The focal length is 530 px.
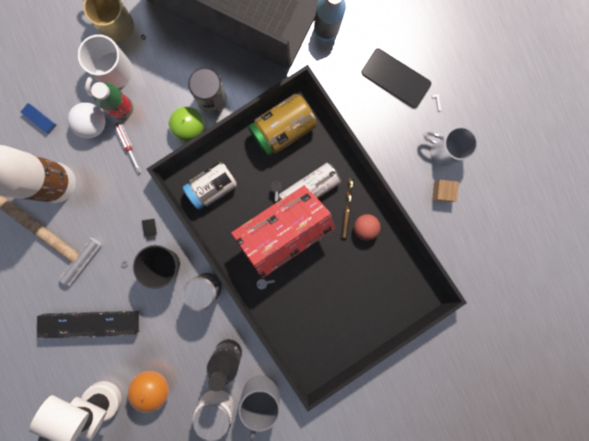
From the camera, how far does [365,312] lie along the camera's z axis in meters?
1.166

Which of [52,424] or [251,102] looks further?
[251,102]

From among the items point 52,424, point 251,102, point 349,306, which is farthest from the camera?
point 349,306

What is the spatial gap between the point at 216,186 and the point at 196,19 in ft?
1.166

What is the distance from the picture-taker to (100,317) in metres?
1.112

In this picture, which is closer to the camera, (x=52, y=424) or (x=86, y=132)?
(x=52, y=424)

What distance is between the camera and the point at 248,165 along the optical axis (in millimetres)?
1164

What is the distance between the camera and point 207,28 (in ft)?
3.748

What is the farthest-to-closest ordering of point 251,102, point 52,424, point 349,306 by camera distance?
point 349,306
point 251,102
point 52,424

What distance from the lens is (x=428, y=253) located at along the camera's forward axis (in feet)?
3.642

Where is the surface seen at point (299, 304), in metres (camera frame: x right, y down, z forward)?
(0.011, 0.185, 1.161)

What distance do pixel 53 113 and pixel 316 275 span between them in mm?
674

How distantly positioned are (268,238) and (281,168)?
0.677 ft

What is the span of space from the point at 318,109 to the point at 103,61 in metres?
0.483

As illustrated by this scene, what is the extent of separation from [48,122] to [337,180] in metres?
0.632

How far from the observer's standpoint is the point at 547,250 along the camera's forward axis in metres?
1.187

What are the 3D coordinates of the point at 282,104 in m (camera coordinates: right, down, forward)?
(-0.026, -0.243, 1.103)

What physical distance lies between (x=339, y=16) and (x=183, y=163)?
1.473ft

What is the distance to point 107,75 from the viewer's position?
1.072m

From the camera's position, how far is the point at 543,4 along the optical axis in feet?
3.933

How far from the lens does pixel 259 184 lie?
116.4cm

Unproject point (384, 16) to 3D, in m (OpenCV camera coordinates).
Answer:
(0.201, -0.457, 1.185)
